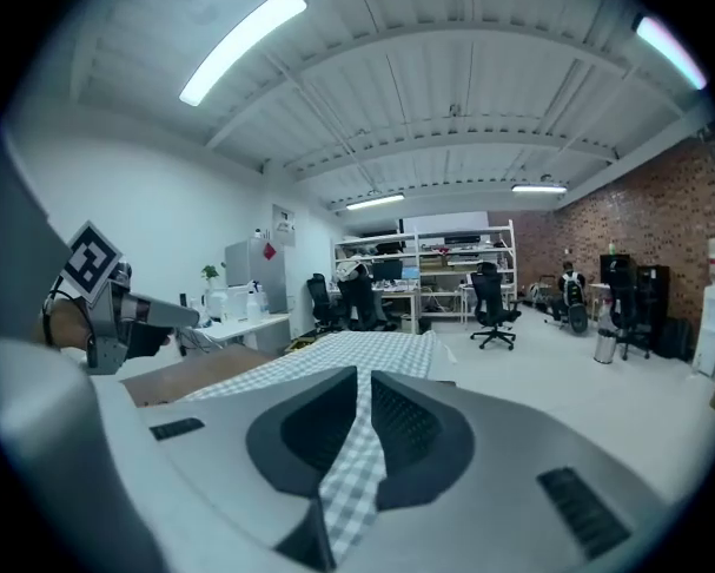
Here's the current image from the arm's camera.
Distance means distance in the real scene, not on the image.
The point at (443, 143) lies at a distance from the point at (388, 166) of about 105.2 centimeters.
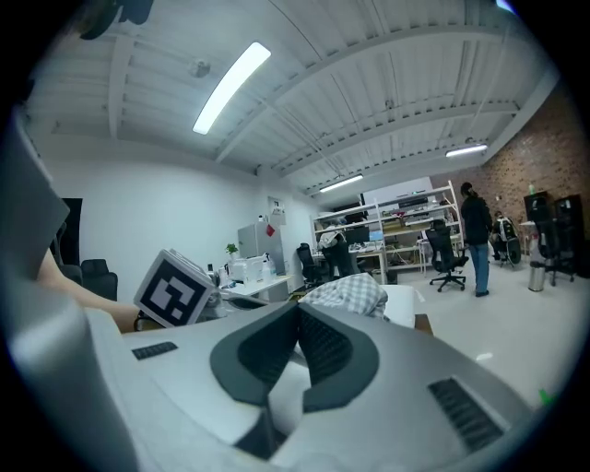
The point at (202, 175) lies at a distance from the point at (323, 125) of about 204.6 centimeters.
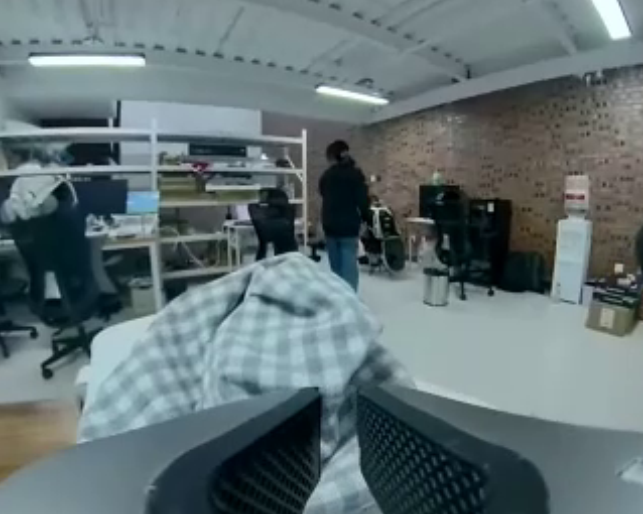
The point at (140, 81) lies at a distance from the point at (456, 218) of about 402.8 centimeters.
